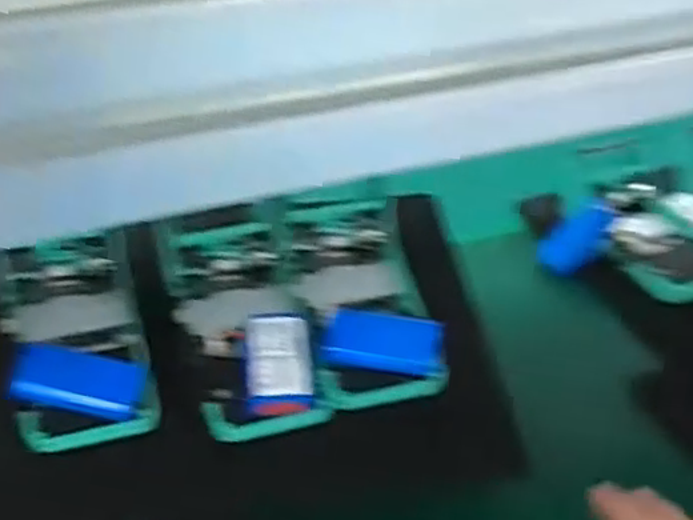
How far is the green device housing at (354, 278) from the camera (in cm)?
55.7
